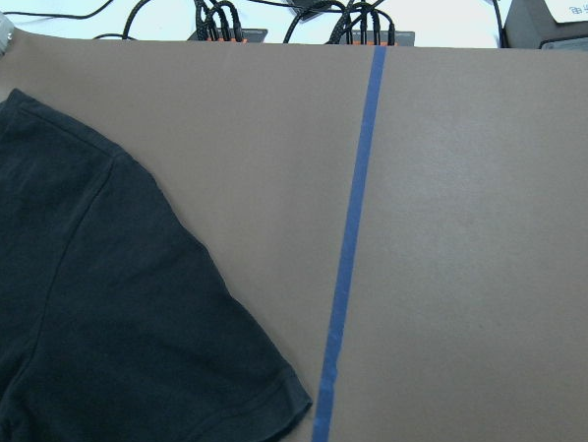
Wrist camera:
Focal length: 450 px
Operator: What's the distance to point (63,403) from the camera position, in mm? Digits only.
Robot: 302
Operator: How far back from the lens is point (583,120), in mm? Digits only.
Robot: 337
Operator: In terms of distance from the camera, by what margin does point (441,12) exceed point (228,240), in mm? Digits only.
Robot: 194
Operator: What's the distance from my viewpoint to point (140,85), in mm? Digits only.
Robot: 421
